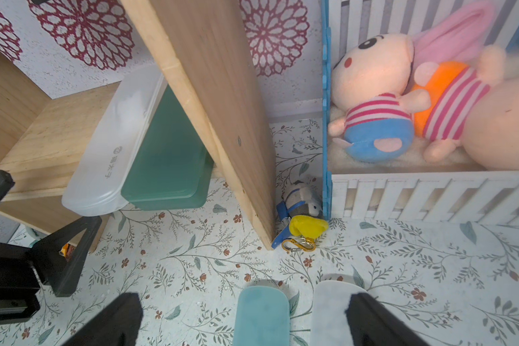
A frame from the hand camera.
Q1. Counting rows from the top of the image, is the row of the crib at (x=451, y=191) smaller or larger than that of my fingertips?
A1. smaller

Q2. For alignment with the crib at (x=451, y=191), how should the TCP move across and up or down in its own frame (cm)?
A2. right: 24.5 cm / down: 4.5 cm

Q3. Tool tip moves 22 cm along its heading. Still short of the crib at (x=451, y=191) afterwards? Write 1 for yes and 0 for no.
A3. 0

